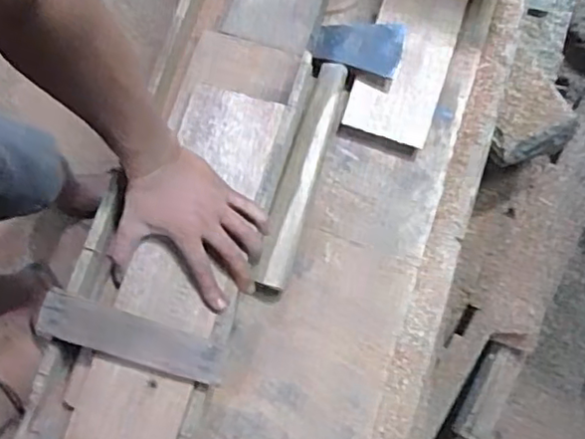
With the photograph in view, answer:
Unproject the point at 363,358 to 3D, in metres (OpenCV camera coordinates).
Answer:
(0.083, 0.162, 0.728)

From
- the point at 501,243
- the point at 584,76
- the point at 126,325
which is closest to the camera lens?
the point at 126,325

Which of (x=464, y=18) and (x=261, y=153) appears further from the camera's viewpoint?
(x=464, y=18)

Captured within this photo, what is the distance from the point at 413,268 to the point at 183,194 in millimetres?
300

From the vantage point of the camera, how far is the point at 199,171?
2.106 feet

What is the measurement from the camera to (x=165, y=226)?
2.077ft

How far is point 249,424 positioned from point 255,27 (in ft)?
1.543

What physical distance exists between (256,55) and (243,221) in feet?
0.762

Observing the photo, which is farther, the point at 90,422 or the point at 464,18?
the point at 464,18

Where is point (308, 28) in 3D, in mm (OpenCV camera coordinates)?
(20, -232, 761)

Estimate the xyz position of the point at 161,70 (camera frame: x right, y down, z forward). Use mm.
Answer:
(-156, -178, 745)

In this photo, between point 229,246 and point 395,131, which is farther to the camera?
point 395,131

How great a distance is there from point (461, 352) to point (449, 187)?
0.517 meters

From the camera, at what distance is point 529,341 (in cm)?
127.1

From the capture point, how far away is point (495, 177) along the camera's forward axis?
116.6cm

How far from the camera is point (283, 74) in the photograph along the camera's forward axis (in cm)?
75.8

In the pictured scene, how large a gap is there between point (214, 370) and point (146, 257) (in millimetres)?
141

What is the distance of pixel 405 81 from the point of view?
0.799 meters

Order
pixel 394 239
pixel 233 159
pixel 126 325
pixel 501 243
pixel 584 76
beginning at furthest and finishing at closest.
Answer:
pixel 584 76
pixel 501 243
pixel 394 239
pixel 233 159
pixel 126 325

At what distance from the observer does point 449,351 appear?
47.95 inches

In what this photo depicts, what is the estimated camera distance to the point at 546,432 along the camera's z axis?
5.157ft

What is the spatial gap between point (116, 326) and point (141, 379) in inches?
2.39

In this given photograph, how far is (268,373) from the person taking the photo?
72.0 centimetres
